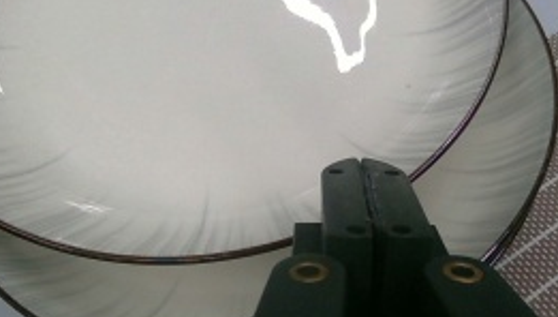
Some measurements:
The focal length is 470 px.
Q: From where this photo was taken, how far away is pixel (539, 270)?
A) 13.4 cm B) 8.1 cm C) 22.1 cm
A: A)
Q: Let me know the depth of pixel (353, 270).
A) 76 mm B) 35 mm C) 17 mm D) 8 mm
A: A)
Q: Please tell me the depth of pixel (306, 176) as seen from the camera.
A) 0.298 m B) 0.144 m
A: B)
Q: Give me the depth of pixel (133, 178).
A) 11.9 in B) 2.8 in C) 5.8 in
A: C)
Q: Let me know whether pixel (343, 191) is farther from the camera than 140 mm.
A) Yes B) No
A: B)
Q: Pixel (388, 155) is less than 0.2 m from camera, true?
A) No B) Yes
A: B)
